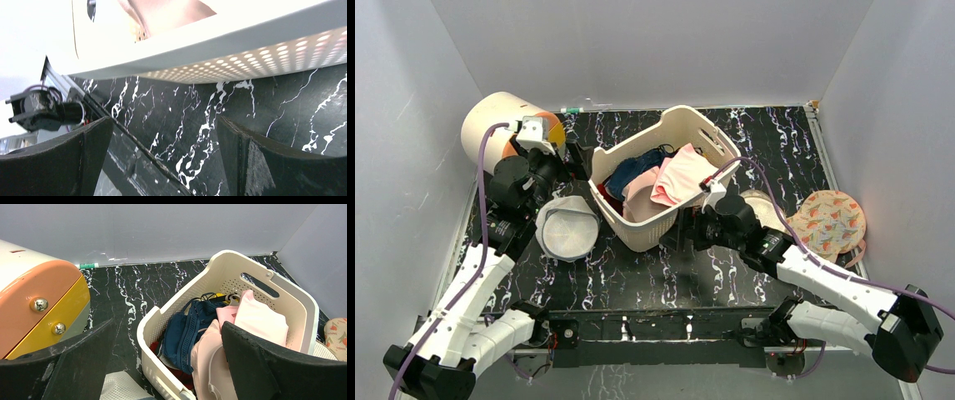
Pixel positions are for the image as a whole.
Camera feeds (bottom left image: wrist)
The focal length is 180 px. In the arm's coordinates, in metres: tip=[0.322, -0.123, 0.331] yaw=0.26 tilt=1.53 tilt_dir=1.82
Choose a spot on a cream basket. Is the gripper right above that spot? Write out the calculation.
Cream basket: at (229, 257)
Where the gripper would land: (144, 392)
Offset right in the picture ≈ 0.184 m
Offset up in the picture ≈ 0.308 m
Picture right, in the arm's axes = (cos(yaw), sin(yaw)) = (cos(0.26), sin(0.26)) = (0.966, 0.257)
Picture up, in the arm's axes = (-sin(yaw), cos(yaw)) = (-0.257, 0.966)
Move = offset right · picture right + offset up · picture up = 0.184 · (0.966, 0.257) + 0.308 · (-0.257, 0.966) = (0.099, 0.345) m
New position = tip + move = (0.322, -0.123) + (0.099, 0.345) = (0.421, 0.222) m
Distance to move = √(0.099² + 0.345²) = 0.359 m
Lined up (within 0.02 m)? 0.359 ≥ 0.02, so no
